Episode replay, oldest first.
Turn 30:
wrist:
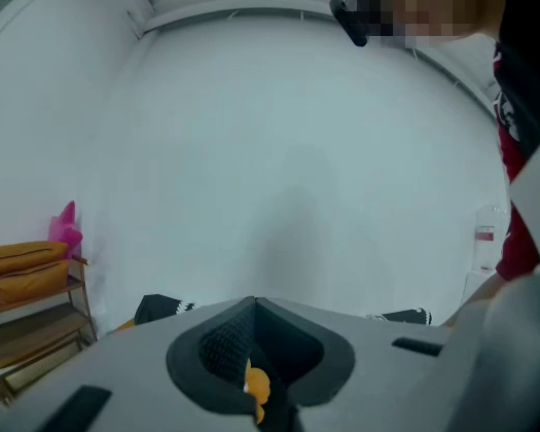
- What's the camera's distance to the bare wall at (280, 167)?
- 25.6 inches or so.
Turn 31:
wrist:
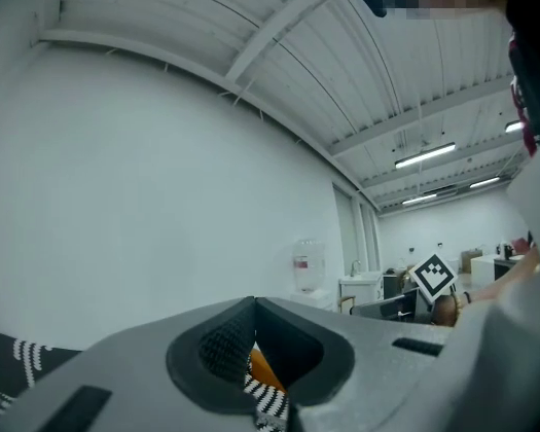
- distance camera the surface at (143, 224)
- About 25.8 inches from the camera.
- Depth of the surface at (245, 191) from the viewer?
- 47.2 inches from the camera.
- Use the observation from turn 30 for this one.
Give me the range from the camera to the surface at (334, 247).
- Estimated at 25.1 inches.
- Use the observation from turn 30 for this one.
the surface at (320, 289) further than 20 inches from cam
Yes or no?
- Yes
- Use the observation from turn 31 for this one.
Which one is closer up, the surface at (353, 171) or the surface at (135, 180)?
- The nearer one is the surface at (135, 180).
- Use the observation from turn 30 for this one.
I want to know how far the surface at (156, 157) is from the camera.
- That's 24.8 inches.
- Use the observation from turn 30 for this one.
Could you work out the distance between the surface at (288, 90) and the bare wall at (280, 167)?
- It's about 17.3 inches.
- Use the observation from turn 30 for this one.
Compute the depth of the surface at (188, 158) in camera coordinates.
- It's 25.0 inches away.
